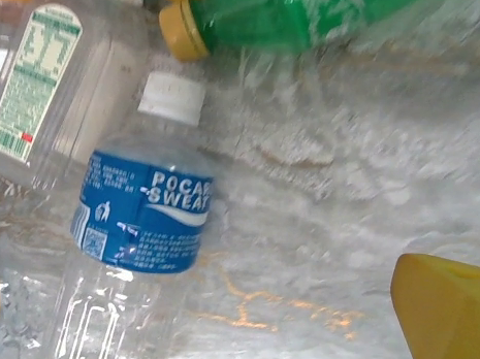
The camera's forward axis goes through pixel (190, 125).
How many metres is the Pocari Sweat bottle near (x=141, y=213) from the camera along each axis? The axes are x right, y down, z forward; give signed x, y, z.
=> (-0.020, 0.037, 0.171)
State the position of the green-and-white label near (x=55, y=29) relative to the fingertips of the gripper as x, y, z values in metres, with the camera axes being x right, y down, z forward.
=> (-0.066, -0.082, 0.101)
